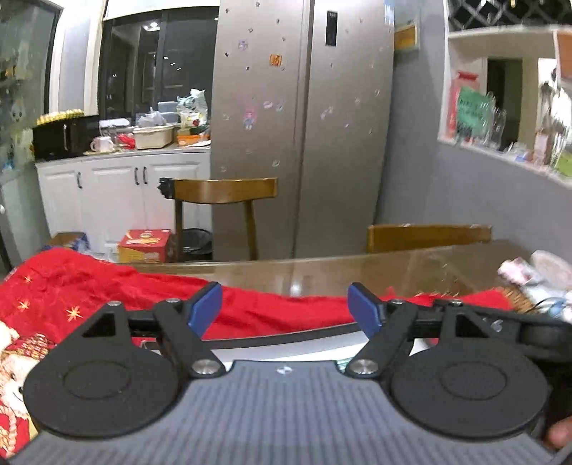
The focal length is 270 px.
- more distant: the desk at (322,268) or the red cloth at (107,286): The desk.
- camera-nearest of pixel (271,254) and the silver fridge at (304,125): The silver fridge at (304,125).
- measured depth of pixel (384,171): 1.5 metres.
